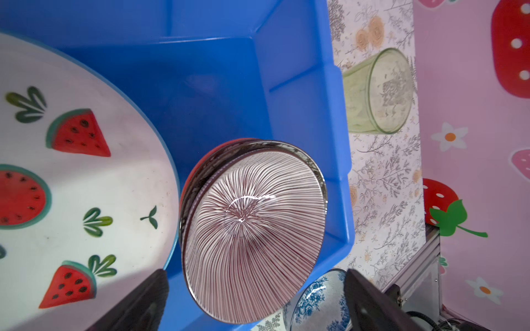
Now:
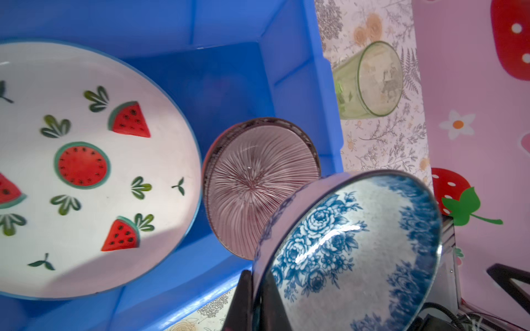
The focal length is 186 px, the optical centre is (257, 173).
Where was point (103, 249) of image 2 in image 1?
[42, 305]
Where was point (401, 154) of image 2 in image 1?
[396, 167]
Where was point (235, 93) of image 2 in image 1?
[223, 98]
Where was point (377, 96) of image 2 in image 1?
[386, 110]
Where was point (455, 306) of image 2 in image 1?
[437, 312]
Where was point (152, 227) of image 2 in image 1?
[114, 271]
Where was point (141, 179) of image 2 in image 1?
[97, 211]
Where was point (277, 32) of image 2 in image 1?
[276, 28]
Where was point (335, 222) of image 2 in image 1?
hidden
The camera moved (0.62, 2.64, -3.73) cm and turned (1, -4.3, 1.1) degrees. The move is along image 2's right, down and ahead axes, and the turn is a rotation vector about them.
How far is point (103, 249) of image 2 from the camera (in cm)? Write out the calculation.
In image 1: (42, 305)
Lens distortion: small, but non-square pixels can throw off triangulation
Depth ≈ 18.4 cm
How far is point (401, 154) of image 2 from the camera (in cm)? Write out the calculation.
In image 1: (396, 167)
Lens distortion: small
Corrected for the turn = (396, 167) rotated by (-1, 4.3, -1.1) degrees = (419, 167)
Disparity in x = 419 - 401 = 18 px
Pixels from centre = 419 - 257 = 162 px
Depth = (focal length · move right - pixels from centre · move ahead) / disparity = (186 · 0.62 - 162 · (-3.73)) / 18 = (115.32 - (-604.26)) / 18 = 719.58 / 18 = 40.0 cm
